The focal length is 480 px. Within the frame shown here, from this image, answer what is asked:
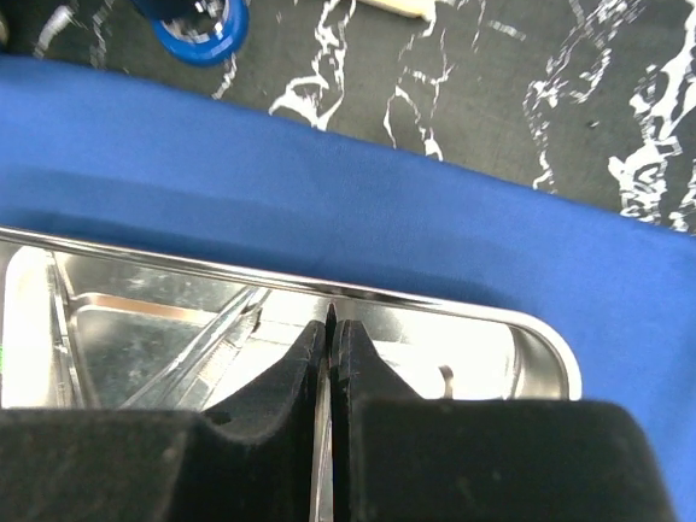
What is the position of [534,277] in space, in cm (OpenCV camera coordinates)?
(7.7, 0.7, 19.4)

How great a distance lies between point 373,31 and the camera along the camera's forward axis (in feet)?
0.626

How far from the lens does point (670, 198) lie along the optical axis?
19.4 cm

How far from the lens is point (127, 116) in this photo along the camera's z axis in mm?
191

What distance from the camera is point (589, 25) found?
0.613 ft

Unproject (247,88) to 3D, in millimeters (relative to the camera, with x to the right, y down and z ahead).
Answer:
(-41, -70, 196)

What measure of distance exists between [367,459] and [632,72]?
0.686 ft

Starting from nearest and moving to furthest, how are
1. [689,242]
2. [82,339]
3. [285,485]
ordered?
[285,485] → [689,242] → [82,339]

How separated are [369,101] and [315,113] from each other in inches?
0.89

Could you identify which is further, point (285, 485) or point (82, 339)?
point (82, 339)

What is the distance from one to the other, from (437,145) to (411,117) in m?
0.015

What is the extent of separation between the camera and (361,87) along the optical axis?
0.194m

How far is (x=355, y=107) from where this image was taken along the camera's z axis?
7.68 inches

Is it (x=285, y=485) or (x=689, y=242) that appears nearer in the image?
(x=285, y=485)

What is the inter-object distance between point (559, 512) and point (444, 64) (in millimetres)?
190

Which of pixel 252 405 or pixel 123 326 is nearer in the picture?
pixel 252 405

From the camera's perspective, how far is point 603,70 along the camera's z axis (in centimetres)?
18.9

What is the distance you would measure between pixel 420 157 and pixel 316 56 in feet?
0.192

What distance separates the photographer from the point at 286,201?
195 mm

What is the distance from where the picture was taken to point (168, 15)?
0.519ft

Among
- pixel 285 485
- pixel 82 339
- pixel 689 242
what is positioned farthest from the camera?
pixel 82 339

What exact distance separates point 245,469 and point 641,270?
0.195 metres

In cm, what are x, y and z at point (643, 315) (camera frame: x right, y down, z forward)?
(12.4, 2.3, 19.3)
